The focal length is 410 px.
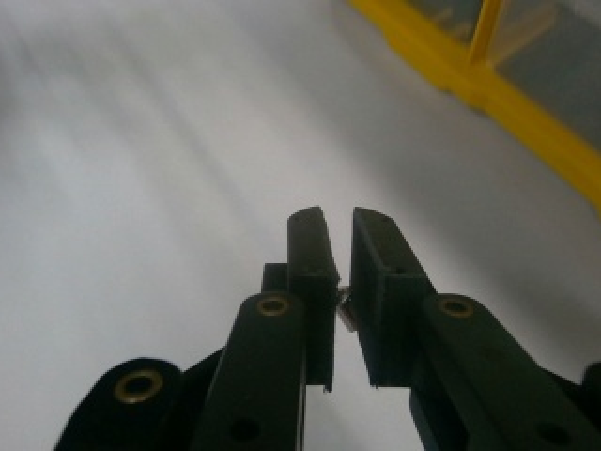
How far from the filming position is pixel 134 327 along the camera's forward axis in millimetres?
227

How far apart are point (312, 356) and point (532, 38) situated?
0.18 meters

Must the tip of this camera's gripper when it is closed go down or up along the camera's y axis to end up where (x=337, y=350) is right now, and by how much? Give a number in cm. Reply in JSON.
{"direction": "down", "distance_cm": 5.6}

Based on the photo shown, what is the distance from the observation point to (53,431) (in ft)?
0.69

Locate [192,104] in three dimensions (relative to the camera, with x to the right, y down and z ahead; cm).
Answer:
(-7.5, -8.4, 28.4)

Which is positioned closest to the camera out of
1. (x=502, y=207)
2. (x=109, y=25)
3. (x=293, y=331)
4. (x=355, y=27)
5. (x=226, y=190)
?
(x=293, y=331)

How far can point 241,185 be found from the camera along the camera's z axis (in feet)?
0.83

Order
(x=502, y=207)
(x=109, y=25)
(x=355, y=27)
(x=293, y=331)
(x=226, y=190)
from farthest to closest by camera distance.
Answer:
1. (x=109, y=25)
2. (x=355, y=27)
3. (x=226, y=190)
4. (x=502, y=207)
5. (x=293, y=331)

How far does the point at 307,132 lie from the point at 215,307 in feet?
0.40

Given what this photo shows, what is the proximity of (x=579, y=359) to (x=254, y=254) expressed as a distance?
0.549 ft

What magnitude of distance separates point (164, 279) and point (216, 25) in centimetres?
20.0

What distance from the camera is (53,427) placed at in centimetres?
21.1

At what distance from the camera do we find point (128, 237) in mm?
250

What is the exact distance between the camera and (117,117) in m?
0.29

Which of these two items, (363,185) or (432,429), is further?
(363,185)

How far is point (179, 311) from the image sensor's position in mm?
227

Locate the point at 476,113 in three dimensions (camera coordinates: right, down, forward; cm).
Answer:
(10.6, -6.7, 24.5)

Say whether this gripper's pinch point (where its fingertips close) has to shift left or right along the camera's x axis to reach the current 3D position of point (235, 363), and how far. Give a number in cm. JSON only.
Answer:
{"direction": "left", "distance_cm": 1.8}

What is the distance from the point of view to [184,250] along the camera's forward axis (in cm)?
24.1

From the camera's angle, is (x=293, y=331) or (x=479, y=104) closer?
(x=293, y=331)

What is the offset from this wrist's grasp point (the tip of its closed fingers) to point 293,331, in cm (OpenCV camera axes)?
(-1.0, 1.1, -4.6)

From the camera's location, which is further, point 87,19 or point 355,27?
point 87,19

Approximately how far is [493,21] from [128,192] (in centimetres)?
22.9

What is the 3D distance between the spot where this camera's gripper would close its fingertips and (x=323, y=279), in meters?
0.03

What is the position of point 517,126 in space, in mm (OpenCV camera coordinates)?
(117, -53, 219)

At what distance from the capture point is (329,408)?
0.640ft

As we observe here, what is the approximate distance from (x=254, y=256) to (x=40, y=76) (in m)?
0.24
